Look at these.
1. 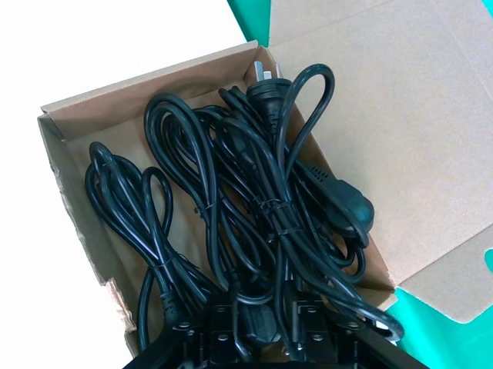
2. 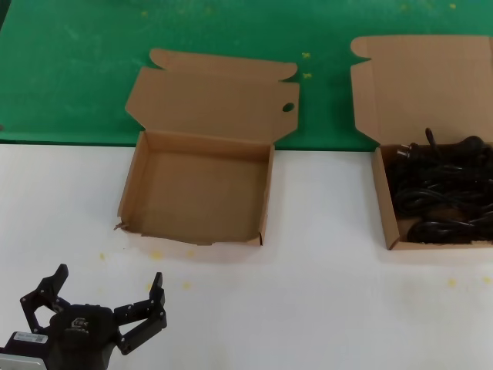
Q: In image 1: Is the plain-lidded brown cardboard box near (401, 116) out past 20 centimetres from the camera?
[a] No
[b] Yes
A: b
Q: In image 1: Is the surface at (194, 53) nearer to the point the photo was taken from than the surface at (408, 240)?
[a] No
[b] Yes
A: a
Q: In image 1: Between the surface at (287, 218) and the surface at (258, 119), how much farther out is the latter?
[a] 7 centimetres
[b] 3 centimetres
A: b
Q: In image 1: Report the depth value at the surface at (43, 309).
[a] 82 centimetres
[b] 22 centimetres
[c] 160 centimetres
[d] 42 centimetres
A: b
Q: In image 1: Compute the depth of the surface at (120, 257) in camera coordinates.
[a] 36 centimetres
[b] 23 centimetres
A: b
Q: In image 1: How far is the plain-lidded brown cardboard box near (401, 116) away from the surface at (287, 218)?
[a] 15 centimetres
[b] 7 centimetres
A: a
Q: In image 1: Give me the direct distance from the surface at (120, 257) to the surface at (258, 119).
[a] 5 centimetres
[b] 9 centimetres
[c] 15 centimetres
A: c
